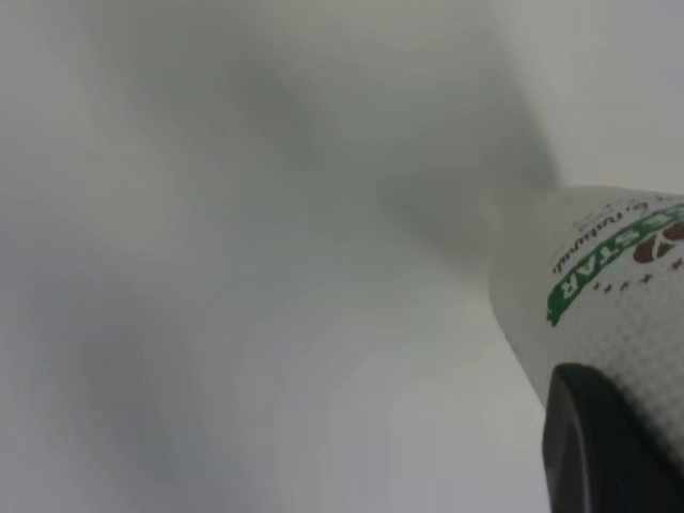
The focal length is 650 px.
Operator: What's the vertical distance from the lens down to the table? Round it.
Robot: 25 cm
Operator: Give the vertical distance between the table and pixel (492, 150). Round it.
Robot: 0 cm
